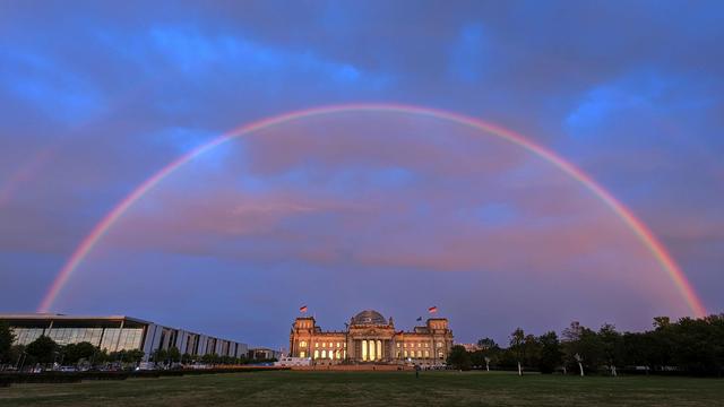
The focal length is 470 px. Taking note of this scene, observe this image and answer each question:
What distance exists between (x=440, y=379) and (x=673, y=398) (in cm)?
4028

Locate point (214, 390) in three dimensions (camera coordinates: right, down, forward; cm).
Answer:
(-1303, 1653, 4162)

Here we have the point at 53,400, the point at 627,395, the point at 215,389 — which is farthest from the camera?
the point at 215,389

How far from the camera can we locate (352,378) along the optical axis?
7650 centimetres

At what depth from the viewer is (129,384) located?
163 ft

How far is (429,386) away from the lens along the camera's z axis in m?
50.5

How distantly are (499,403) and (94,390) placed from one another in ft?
109

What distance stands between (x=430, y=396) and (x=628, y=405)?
13.3 metres

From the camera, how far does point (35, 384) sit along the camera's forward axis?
49.5 meters

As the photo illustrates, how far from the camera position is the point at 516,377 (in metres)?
78.5

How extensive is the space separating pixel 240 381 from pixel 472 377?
39.7 metres

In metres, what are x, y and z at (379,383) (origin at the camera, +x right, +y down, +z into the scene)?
(2.09, 21.47, 56.09)

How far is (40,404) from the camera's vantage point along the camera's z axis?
89.4 feet

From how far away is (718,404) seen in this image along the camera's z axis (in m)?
28.3

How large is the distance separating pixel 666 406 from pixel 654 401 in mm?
3093

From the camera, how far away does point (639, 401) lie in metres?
30.1

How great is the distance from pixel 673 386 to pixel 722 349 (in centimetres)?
3545

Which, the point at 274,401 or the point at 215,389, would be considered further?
the point at 215,389

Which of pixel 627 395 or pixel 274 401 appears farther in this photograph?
pixel 627 395

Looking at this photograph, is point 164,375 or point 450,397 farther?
point 164,375

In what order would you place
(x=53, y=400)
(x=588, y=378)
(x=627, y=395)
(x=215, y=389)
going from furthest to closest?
(x=588, y=378) → (x=215, y=389) → (x=627, y=395) → (x=53, y=400)

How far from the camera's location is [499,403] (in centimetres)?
2958

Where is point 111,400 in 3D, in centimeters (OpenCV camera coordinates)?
(-1585, 1249, 2983)
